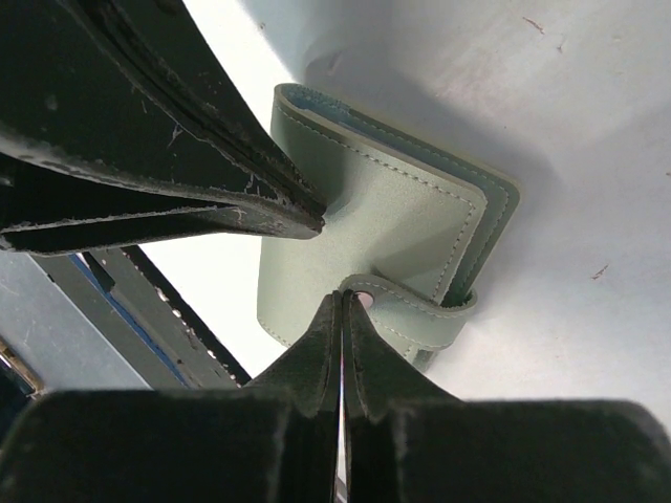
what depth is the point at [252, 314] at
23.8 cm.
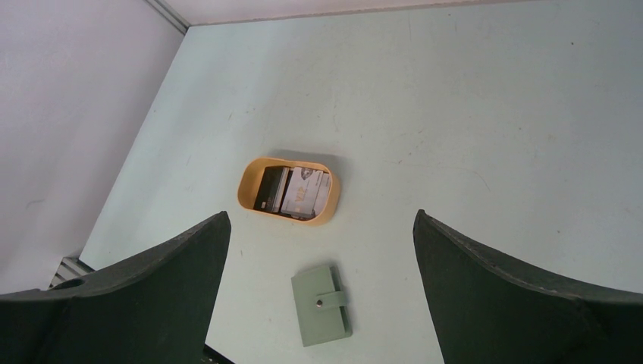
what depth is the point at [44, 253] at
81.0 cm.
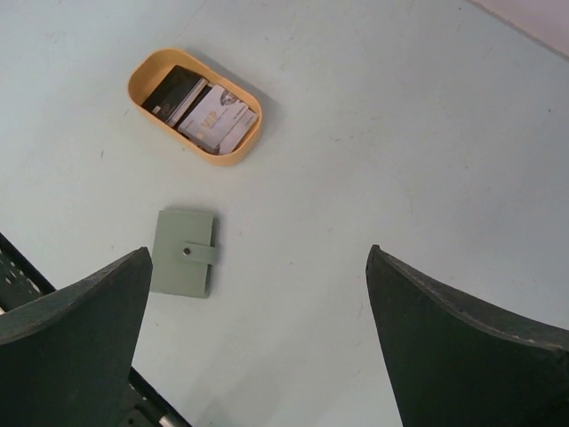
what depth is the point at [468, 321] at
8.3 cm.
